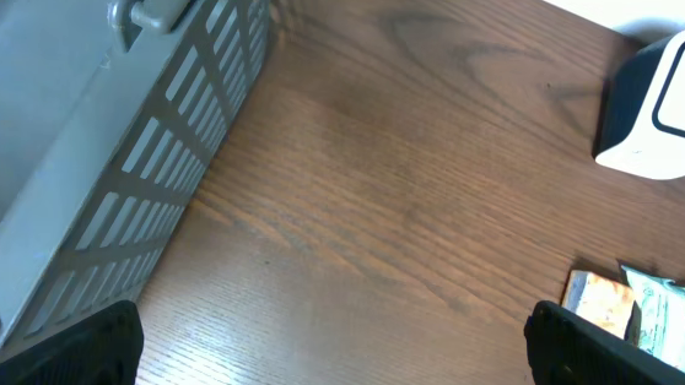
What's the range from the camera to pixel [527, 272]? Looks like 402 mm.
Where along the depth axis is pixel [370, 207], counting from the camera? The depth is 391 mm.
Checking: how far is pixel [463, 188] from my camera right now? Around 405 mm.
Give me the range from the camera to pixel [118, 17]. 126 mm or so.
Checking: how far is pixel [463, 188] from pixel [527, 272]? Just about 105 mm.
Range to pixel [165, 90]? The depth is 159 mm.
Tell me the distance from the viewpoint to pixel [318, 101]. Roughly 397 mm.
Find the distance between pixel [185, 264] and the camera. About 363 mm from the camera.
